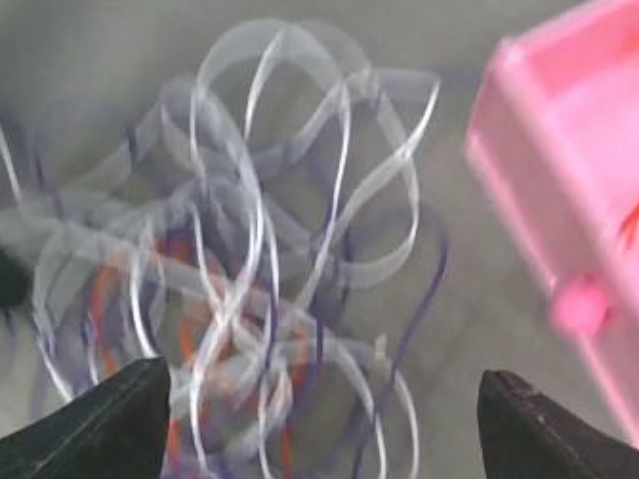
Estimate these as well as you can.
How far away does the surface at column 12, row 310 sit from the point where this was shot? Use a full sentence. The scene depth at the surface at column 12, row 310 is 20.6 centimetres.
What is the Euclidean distance between the surface at column 294, row 52 and the surface at column 33, row 338? Use a full sentence. The distance separating the surface at column 294, row 52 and the surface at column 33, row 338 is roughly 14.7 centimetres.
How far does the surface at column 582, row 73 lie from the point of view of this shot? Use a full sentence. The z-distance from the camera to the surface at column 582, row 73 is 26.6 centimetres.
What's the as-the-crow-flies distance from the surface at column 12, row 310 to the surface at column 582, row 73? Use a full sentence. The segment joining the surface at column 12, row 310 and the surface at column 582, row 73 has a length of 20.3 centimetres.
Depth comparison between the surface at column 529, row 195 and the surface at column 294, row 52: which is farther? Use a full sentence. As for the surface at column 529, row 195 and the surface at column 294, row 52, the farther away is the surface at column 294, row 52.
Guess how far the surface at column 33, row 338 is from the lens. Use a full sentence. The surface at column 33, row 338 has a depth from the camera of 27.8 centimetres.
Is the surface at column 166, row 144 more distant from the camera than 51 centimetres? Nope
